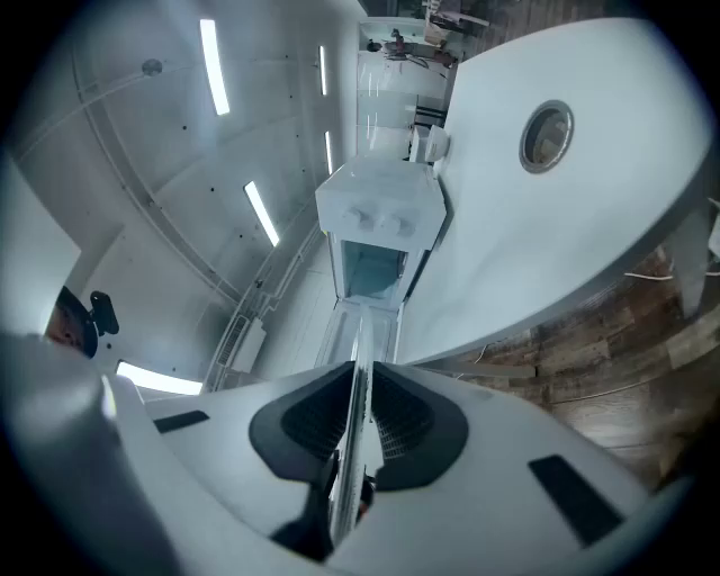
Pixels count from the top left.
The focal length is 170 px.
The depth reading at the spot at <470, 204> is 21 cm.
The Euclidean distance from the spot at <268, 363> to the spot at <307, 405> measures 379 cm.
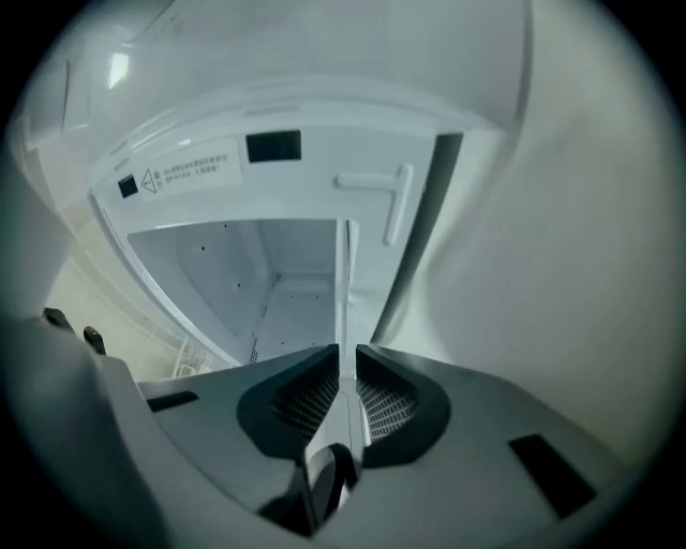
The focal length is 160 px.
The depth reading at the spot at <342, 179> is 6 cm.
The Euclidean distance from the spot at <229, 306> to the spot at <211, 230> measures 13 cm.
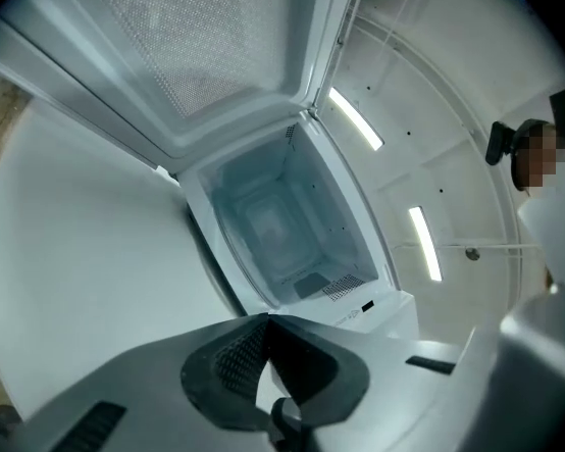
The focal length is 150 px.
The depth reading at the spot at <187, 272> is 15 cm.
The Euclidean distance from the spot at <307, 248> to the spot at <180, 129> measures 43 cm.
